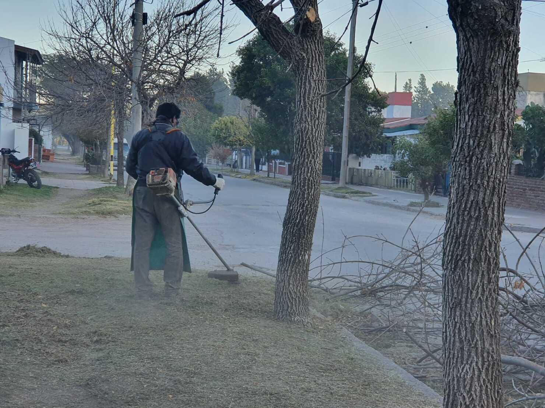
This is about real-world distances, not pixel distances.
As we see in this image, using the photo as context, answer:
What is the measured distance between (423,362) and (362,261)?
1427 millimetres

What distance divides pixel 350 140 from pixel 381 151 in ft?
9.92

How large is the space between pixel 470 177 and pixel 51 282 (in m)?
4.43

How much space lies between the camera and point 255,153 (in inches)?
2188

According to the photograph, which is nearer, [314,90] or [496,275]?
[496,275]

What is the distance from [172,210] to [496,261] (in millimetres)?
3493

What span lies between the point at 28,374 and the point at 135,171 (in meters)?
2.68

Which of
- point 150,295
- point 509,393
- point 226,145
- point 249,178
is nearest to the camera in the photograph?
point 509,393

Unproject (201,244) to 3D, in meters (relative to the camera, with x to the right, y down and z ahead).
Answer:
(-1.27, 0.73, 10.83)

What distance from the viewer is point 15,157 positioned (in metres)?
21.3

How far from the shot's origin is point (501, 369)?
9.53 feet

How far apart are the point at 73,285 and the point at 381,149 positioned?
30.3m

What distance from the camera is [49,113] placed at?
20.4 m

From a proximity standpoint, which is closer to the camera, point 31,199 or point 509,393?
point 509,393

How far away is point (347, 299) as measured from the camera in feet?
22.2

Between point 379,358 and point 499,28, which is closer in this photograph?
point 499,28

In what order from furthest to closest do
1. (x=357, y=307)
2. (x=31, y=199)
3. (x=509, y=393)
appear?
(x=31, y=199)
(x=357, y=307)
(x=509, y=393)

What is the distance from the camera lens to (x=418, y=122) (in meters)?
33.0

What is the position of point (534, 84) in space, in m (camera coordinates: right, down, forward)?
(18.40, -8.41, 42.50)

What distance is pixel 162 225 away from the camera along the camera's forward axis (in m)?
5.67

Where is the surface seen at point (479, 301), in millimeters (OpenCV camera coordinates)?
(956, 450, 2803)

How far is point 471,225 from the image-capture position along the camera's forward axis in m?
2.75

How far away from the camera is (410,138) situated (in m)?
32.7
